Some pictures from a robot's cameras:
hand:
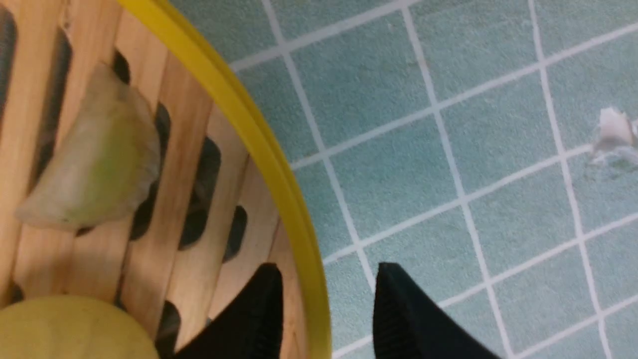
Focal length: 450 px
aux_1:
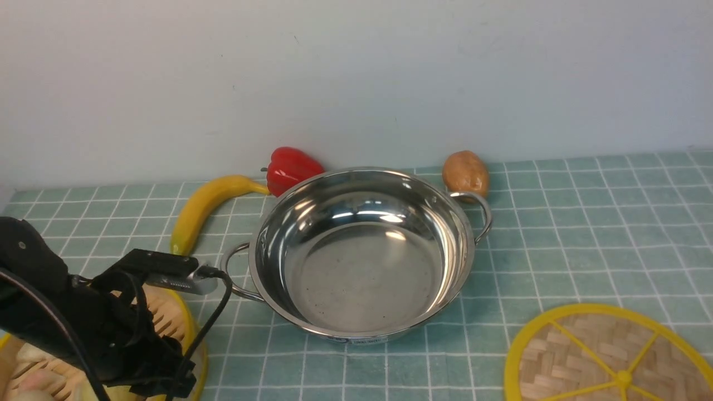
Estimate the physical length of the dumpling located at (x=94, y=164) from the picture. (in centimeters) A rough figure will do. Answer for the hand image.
4 cm.
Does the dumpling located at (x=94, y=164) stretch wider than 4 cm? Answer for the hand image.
No.
